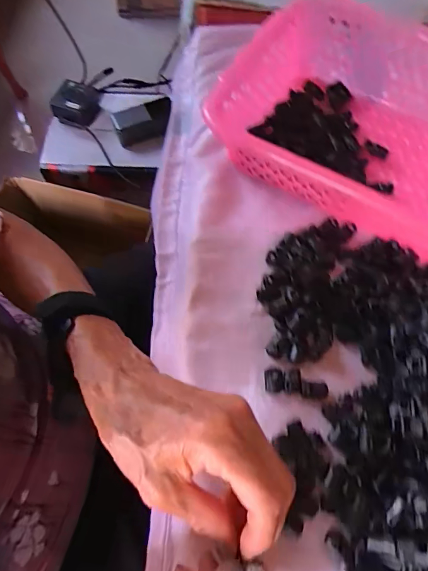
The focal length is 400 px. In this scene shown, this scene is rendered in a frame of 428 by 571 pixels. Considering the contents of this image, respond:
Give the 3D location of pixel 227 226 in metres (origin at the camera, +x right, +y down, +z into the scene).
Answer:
(0.012, -0.054, 0.363)

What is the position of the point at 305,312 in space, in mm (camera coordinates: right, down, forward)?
(76, 22, 330)

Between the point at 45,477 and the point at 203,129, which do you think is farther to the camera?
the point at 203,129

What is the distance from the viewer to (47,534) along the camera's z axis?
1.199ft

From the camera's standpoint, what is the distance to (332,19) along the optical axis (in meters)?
0.42

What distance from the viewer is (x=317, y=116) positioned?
0.42 meters

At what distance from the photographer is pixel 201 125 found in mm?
418

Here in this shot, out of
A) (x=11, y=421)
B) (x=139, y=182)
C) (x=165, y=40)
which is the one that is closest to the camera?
(x=11, y=421)

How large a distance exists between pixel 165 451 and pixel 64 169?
0.74 meters

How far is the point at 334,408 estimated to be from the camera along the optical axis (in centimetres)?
30.4

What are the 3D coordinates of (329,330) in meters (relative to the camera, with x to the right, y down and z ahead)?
(0.097, 0.038, 0.333)

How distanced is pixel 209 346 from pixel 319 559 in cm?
16.3

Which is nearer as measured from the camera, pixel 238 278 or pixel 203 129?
pixel 238 278

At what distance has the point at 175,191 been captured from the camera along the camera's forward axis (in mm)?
404

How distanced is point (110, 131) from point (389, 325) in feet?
2.33

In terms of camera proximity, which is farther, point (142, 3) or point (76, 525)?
point (142, 3)

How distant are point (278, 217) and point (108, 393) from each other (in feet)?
0.73

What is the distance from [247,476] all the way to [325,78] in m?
0.42

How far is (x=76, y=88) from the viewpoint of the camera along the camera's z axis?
0.81m

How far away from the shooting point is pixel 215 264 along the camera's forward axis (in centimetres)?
34.8

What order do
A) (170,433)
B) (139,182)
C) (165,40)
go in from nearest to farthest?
(170,433) → (139,182) → (165,40)

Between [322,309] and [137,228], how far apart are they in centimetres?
51.3

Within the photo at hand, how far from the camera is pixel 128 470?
0.730ft
